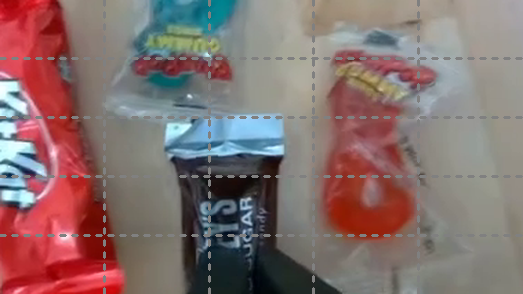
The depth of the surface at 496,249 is 122 millimetres.
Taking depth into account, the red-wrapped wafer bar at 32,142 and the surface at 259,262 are 63 millimetres apart.
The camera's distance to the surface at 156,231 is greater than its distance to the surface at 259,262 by 24 millimetres.
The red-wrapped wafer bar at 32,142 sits 106 millimetres from the camera.
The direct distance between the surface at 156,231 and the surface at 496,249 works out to 90 millimetres.
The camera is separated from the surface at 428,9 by 138 millimetres.
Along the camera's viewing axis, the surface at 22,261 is 102 millimetres out.
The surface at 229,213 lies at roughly 102 millimetres from the camera.
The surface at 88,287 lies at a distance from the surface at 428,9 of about 120 millimetres.
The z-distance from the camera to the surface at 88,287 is 100 millimetres.
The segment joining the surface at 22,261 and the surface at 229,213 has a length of 53 millimetres.
